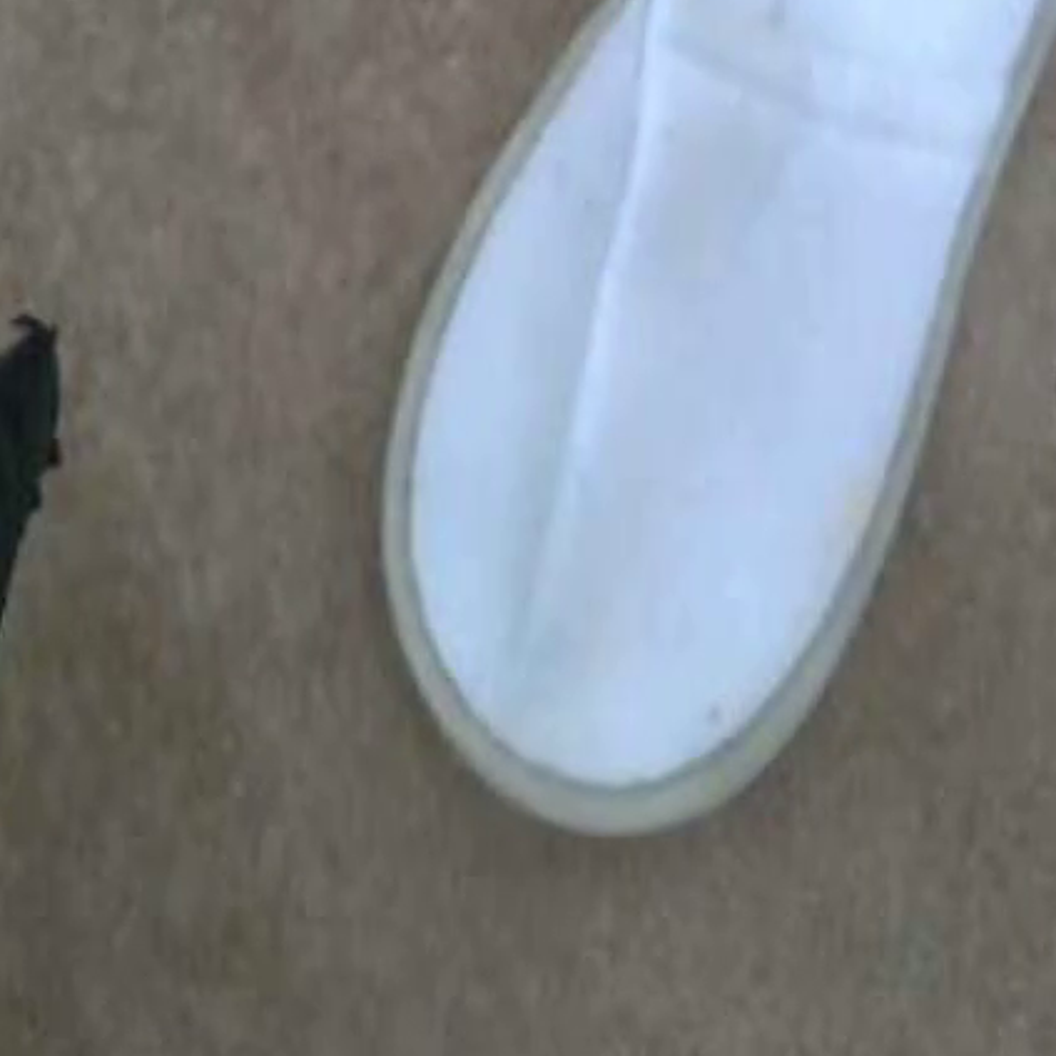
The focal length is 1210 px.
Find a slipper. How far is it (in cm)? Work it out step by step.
Position in the image: (793, 178)
Edges: (562, 59), (980, 220)
Apparent span = sqrt((980 - 562)**2 + (220 - 59)**2) = 448 px
Real span ~ 9.9 cm
Depth = focal length * real span / apparent span = 1210 * 9.9 / 448 = 26.7 cm
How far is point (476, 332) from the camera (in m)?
0.270
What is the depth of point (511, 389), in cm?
26.6
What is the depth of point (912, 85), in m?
0.271
